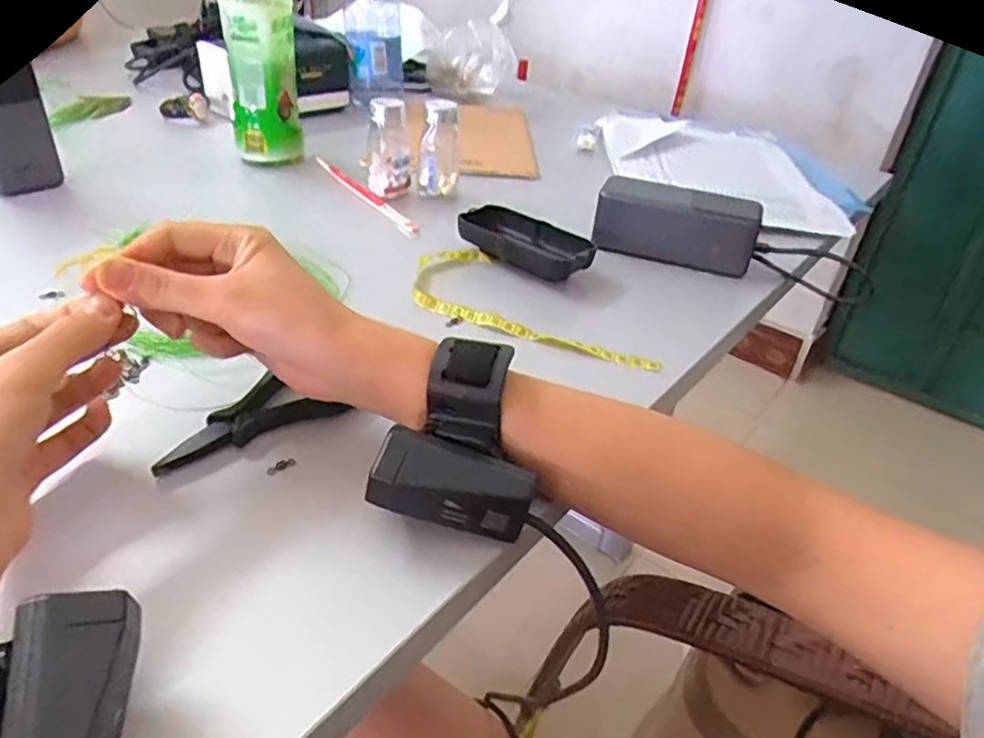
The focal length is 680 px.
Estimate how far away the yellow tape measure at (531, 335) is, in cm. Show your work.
Edges: (412, 294), (662, 366)
True size ≈ 18.4 cm
Size in the image = √((662 − 412)² + (366 − 294)²) = 260 px
Depth = focal length × true size ÷ size in the image = 680 × 18.4 ÷ 260 = 48.1 cm
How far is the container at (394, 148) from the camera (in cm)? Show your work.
Edges: (396, 97), (387, 200)
True size ≈ 9.2 cm
Size in the image = √((396 − 387)² + (200 − 97)²) = 103 px
Depth = focal length × true size ÷ size in the image = 680 × 9.2 ÷ 103 = 60.7 cm
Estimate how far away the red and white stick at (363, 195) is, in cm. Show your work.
Edges: (315, 159), (417, 234)
True size ≈ 11.5 cm
Size in the image = √((417 − 315)² + (234 − 159)²) = 127 px
Depth = focal length × true size ÷ size in the image = 680 × 11.5 ÷ 127 = 61.6 cm
